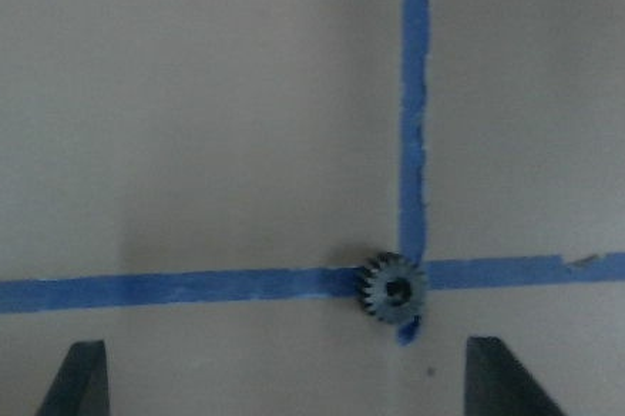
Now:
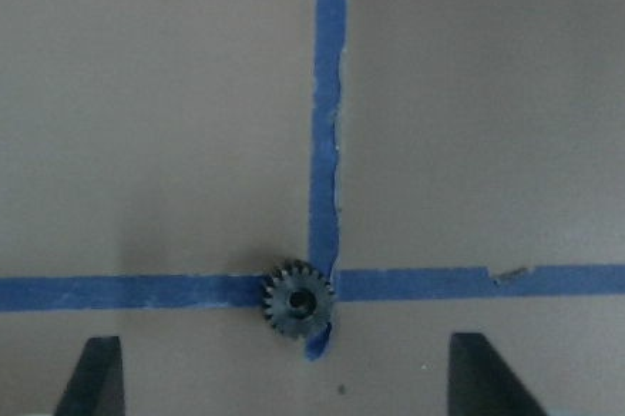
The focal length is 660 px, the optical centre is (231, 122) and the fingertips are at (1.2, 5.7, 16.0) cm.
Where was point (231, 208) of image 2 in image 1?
[330, 207]
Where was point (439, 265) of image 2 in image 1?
[517, 254]
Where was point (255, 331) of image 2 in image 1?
[352, 318]
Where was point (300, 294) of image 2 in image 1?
[395, 284]
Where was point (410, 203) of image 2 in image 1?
[490, 196]
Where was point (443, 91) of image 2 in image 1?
[519, 92]
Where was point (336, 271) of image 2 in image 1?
[425, 261]
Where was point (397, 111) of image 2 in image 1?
[477, 112]
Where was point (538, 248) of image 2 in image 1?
[607, 237]
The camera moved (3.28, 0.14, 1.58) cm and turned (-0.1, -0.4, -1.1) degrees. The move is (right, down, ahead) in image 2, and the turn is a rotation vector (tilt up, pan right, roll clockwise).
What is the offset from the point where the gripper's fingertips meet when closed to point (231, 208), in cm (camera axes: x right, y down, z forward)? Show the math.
Match in image 1: (330, 207)
Lens distortion: small
Corrected for the turn = (330, 207) rotated by (0.1, 0.4, 1.1) degrees = (333, 208)
Shift in x = 333 - 231 = 102 px
Pixels from centre = 333 - 231 = 102 px
Depth = (focal length * move right - pixels from centre * move ahead) / shift = (660 * 3.28 - 102 * 1.58) / 102 = (2164.8 - 161.16) / 102 = 2003.64 / 102 = 19.6 cm
Right of the camera = (x - centre x) * depth / focal length = (231 - 231) * 19.6 / 660 = 0.0 cm
Down from the camera = (y - centre y) * depth / focal length = (208 - 122) * 19.6 / 660 = 2.6 cm
From the fingertips = (right, down, depth) - fingertips = (0.0, 2.6, 19.6) - (1.2, 5.7, 16.0) = (-1.2, -3.1, 3.6) cm
Is that point where the fingertips would close? no
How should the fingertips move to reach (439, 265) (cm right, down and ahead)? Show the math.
Match in image 1: (517, 254)
Lens distortion: small
Corrected for the turn = (517, 254) rotated by (0.1, 0.4, 1.1) degrees = (520, 259)
Shift in x = 520 - 439 = 81 px
Pixels from centre = 520 - 231 = 289 px
Depth = (focal length * move right - pixels from centre * move ahead) / shift = (660 * 3.28 - 289 * 1.58) / 81 = (2164.8 - 456.62) / 81 = 1708.18 / 81 = 21.1 cm
Right of the camera = (x - centre x) * depth / focal length = (439 - 231) * 21.1 / 660 = 6.6 cm
Down from the camera = (y - centre y) * depth / focal length = (265 - 122) * 21.1 / 660 = 4.6 cm
From the fingertips = (right, down, depth) - fingertips = (6.6, 4.6, 21.1) - (1.2, 5.7, 16.0) = (5.4, -1.1, 5.1) cm
Is that point where the fingertips would close? no
